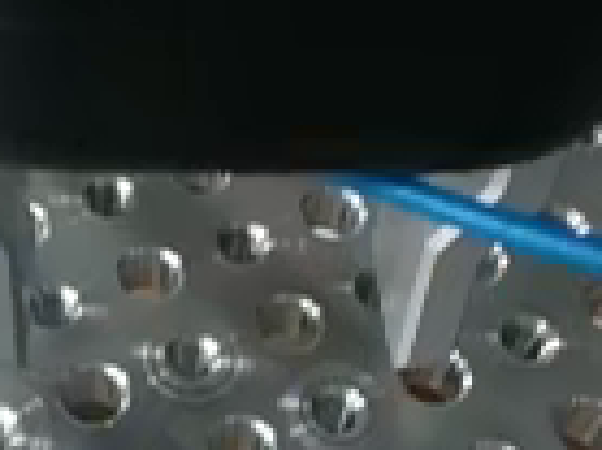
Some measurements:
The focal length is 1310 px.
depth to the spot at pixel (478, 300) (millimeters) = 184
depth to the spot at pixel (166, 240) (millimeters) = 183
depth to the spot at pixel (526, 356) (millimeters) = 182
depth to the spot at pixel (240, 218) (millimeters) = 186
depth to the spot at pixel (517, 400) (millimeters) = 176
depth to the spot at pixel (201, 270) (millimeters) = 180
